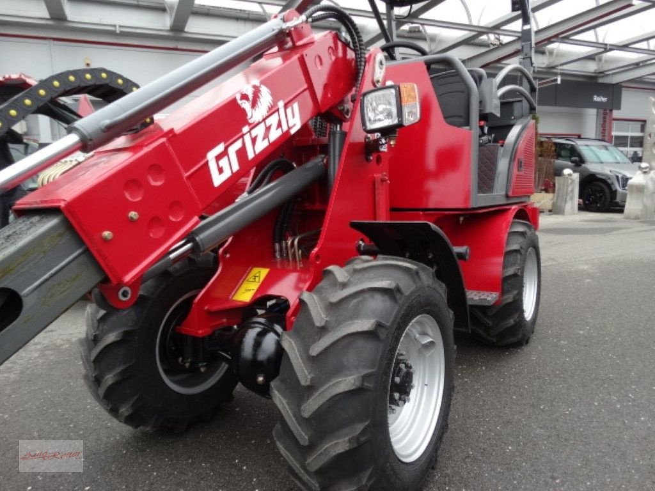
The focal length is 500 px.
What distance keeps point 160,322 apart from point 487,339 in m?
2.48

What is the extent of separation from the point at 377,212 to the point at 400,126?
637mm

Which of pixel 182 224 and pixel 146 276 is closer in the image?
pixel 182 224

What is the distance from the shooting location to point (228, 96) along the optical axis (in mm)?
2010

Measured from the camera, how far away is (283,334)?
200 centimetres

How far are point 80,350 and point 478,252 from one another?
2690 millimetres

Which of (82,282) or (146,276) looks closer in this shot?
(82,282)

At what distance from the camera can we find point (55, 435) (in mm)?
2973

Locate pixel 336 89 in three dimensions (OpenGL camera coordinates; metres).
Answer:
(0.04, 0.79, -2.53)

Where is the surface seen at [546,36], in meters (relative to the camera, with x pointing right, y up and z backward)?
(6.67, 6.37, -15.29)

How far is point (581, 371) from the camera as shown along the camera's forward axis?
3.59 metres

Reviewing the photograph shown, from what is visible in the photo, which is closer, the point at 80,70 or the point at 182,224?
the point at 182,224

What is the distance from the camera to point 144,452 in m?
2.68

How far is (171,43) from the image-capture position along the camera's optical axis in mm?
13453

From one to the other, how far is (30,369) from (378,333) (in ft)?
11.3

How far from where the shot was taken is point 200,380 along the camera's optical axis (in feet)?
9.48

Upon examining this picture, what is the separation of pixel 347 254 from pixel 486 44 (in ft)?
55.6

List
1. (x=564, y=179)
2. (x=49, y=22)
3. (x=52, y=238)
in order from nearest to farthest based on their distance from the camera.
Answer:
(x=52, y=238) → (x=49, y=22) → (x=564, y=179)

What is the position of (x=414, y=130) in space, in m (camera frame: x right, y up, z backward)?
(0.59, 0.78, -3.40)

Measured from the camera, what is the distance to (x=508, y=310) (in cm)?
368

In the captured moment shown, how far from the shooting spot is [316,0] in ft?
8.64

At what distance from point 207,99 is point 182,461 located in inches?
71.5

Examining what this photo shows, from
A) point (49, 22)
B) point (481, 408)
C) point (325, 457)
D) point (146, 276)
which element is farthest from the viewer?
point (49, 22)
